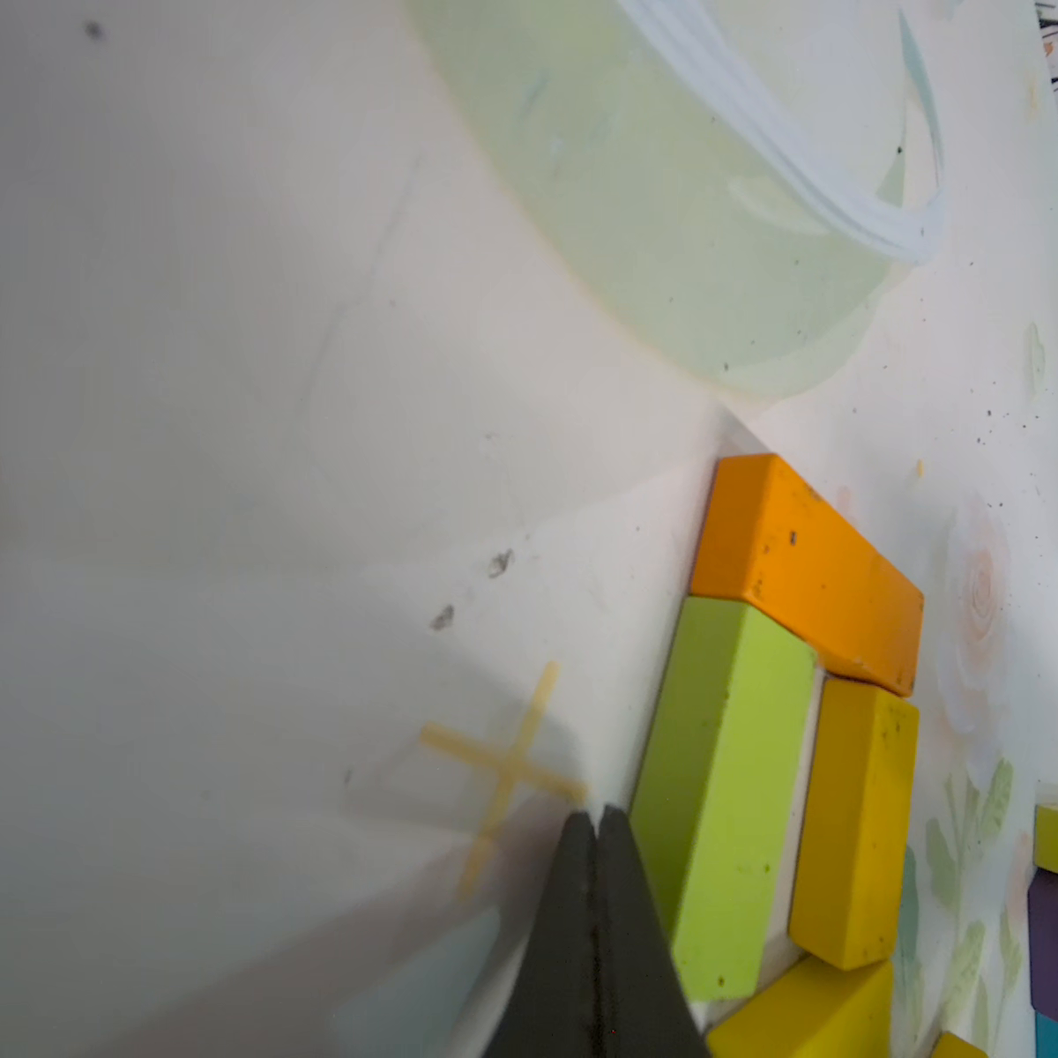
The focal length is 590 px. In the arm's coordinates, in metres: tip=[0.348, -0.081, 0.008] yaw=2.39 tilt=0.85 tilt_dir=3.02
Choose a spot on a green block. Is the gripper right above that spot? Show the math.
Green block: at (718, 787)
Going straight down, the gripper lands at: (584, 836)
Error right in the image ≈ 0.019 m
Error up in the image ≈ 0.006 m
Image right, in the arm's axes = (cos(yaw), sin(yaw)) = (cos(2.39), sin(2.39)) = (-0.731, 0.683)
Image up, in the arm's axes = (-sin(yaw), cos(yaw)) = (-0.683, -0.731)
Move = error right × image right + error up × image up = 0.019 × (-0.731, 0.683) + 0.006 × (-0.683, -0.731) = (-0.018, 0.009) m
New position = tip + move = (0.348, -0.081) + (-0.018, 0.009) = (0.330, -0.072) m
Distance to move = √((-0.018)² + 0.009²) = 0.02012 m
Lined up (within 0.02 m)? 0.02012 ≥ 0.02, so no
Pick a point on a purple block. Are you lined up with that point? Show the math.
Purple block: at (1054, 943)
Going straight down, the gripper lands at: (584, 836)
Error right in the image ≈ 0.305 m
Error up in the image ≈ -0.156 m
Image right, in the arm's axes = (cos(yaw), sin(yaw)) = (cos(2.39), sin(2.39)) = (-0.731, 0.683)
Image up, in the arm's axes = (-sin(yaw), cos(yaw)) = (-0.683, -0.731)
Move = error right × image right + error up × image up = 0.305 × (-0.731, 0.683) + (-0.156) × (-0.683, -0.731) = (-0.116, 0.322) m
New position = tip + move = (0.348, -0.081) + (-0.116, 0.322) = (0.232, 0.241) m
Distance to move = √((-0.116)² + 0.322²) = 0.342 m
Lined up (within 0.02 m)? 0.342 ≥ 0.02, so no
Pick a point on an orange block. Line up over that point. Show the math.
Orange block: at (804, 569)
Going straight down, the gripper lands at: (584, 836)
Error right in the image ≈ 0.049 m
Error up in the image ≈ 0.039 m
Image right, in the arm's axes = (cos(yaw), sin(yaw)) = (cos(2.39), sin(2.39)) = (-0.731, 0.683)
Image up, in the arm's axes = (-sin(yaw), cos(yaw)) = (-0.683, -0.731)
Move = error right × image right + error up × image up = 0.049 × (-0.731, 0.683) + 0.039 × (-0.683, -0.731) = (-0.062, 0.005) m
New position = tip + move = (0.348, -0.081) + (-0.062, 0.005) = (0.286, -0.076) m
Distance to move = √((-0.062)² + 0.005²) = 0.062 m
Lined up before the move (within 0.02 m)? 0.062 ≥ 0.02, so no
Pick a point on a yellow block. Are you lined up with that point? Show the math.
Yellow block: at (854, 823)
Going straight down, the gripper lands at: (584, 836)
Error right in the image ≈ 0.074 m
Error up in the image ≈ -0.019 m (as if seen from straight overhead; perspective puts the point's pixel above the landing spot)
Image right, in the arm's axes = (cos(yaw), sin(yaw)) = (cos(2.39), sin(2.39)) = (-0.731, 0.683)
Image up, in the arm's axes = (-sin(yaw), cos(yaw)) = (-0.683, -0.731)
Move = error right × image right + error up × image up = 0.074 × (-0.731, 0.683) + (-0.019) × (-0.683, -0.731) = (-0.041, 0.064) m
New position = tip + move = (0.348, -0.081) + (-0.041, 0.064) = (0.307, -0.017) m
Distance to move = √((-0.041)² + 0.064²) = 0.076 m
Lined up (within 0.02 m)? 0.076 ≥ 0.02, so no
